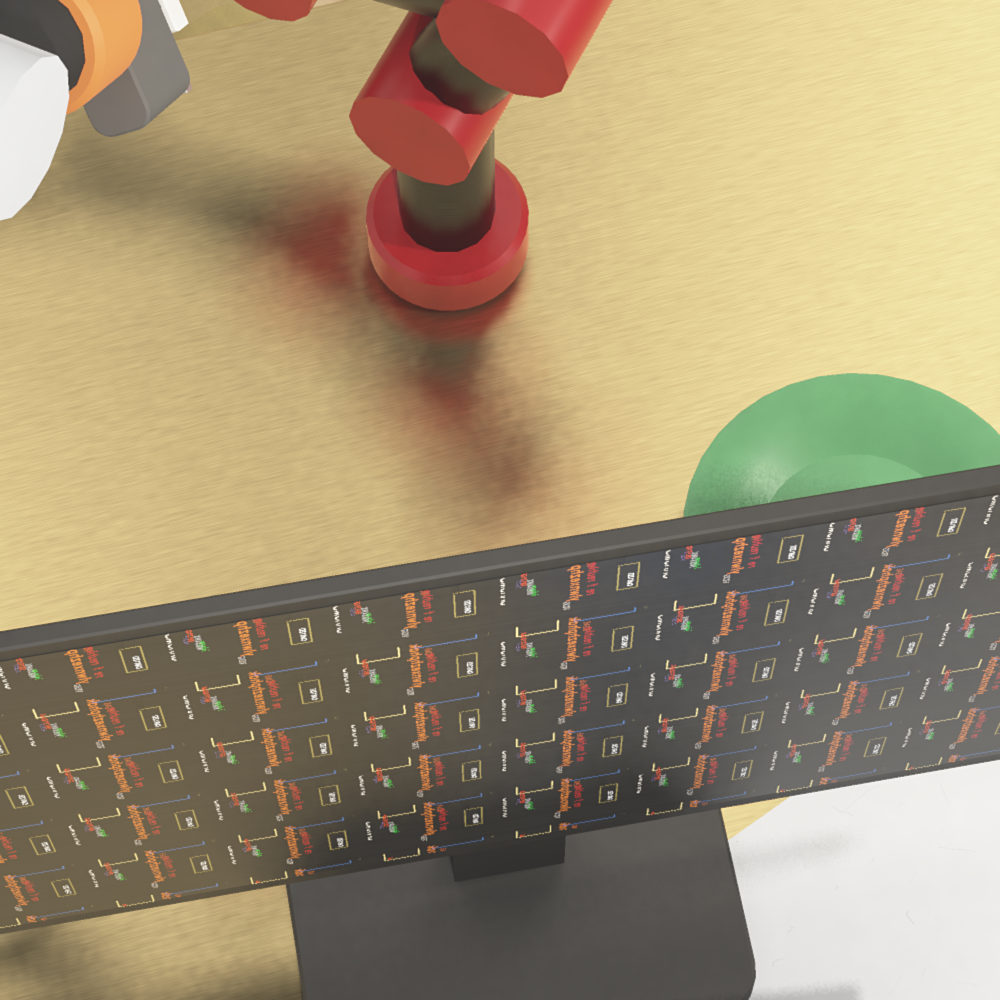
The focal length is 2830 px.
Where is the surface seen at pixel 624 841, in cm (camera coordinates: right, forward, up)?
(6.2, 140.5, -17.0)

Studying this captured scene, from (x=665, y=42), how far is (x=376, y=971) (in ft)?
1.862

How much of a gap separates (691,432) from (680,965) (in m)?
0.295

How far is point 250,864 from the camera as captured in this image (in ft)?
4.209

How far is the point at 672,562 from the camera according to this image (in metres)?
1.053

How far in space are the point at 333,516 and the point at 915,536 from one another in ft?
1.592

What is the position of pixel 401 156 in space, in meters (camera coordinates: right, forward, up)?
(-0.050, 1.421, 0.173)

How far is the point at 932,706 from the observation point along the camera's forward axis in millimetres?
1255

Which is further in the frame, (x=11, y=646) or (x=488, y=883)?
(x=488, y=883)

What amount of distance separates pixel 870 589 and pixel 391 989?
385mm

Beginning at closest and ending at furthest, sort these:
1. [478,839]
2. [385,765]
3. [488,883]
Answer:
[385,765]
[478,839]
[488,883]

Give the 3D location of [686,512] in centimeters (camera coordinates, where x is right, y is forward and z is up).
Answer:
(9.7, 147.0, -0.7)

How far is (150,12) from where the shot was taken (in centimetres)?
115.2

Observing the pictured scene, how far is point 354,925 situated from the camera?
138.7 centimetres

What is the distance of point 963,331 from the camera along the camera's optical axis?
1536 millimetres

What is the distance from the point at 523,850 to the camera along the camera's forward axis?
1.370 m

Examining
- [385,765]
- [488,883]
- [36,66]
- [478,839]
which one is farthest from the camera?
[488,883]

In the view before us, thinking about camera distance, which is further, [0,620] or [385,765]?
[0,620]

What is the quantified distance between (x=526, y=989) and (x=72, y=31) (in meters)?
0.540

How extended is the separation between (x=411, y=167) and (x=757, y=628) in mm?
397

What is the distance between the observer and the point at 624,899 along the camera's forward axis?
1392mm

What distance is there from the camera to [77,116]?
1597 millimetres

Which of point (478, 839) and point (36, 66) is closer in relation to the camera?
point (36, 66)
